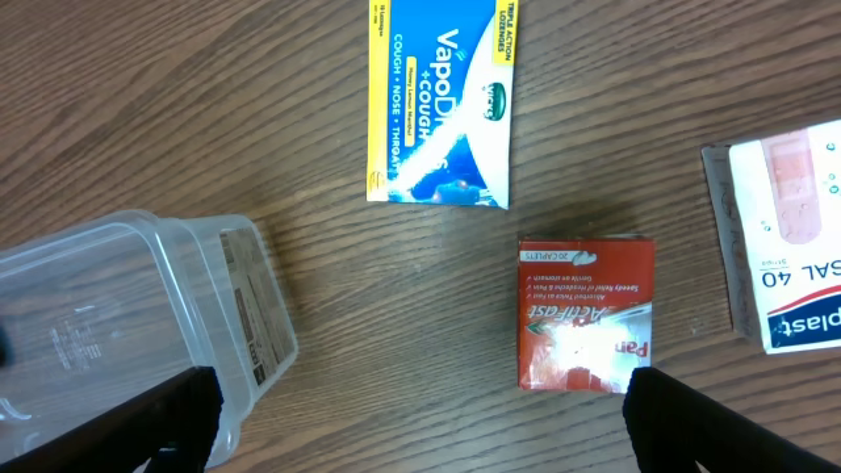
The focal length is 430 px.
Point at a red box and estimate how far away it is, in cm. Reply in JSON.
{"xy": [585, 276], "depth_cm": 22.8}
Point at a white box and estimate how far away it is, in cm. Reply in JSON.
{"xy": [772, 175], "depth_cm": 20.2}
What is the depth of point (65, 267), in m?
0.333
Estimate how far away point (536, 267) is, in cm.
23.3
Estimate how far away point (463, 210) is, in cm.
26.7
